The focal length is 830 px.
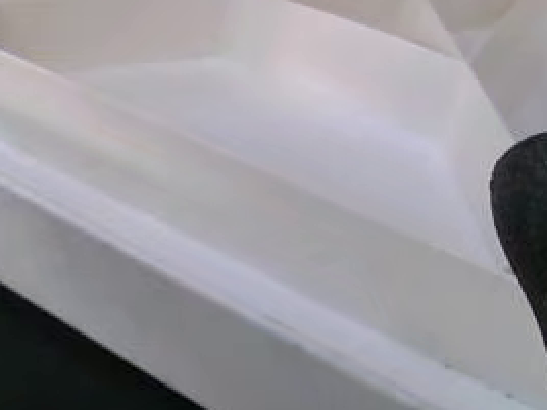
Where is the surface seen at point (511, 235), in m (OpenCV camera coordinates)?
(0.027, 0.003, 0.102)

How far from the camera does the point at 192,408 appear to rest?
0.191m

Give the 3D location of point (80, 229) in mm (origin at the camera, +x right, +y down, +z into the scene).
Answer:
(-42, 5, 179)

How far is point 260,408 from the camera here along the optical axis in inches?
6.98

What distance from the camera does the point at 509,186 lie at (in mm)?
102

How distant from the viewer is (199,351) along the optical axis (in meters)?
0.179

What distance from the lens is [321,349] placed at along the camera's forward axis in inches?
6.46

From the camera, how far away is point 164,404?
0.189 meters

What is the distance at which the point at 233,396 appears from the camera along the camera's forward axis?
0.589 ft

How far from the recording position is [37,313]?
20.2cm

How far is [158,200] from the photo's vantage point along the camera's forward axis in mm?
221

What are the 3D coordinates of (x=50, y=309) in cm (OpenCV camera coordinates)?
(-5.3, 2.5, 19.6)
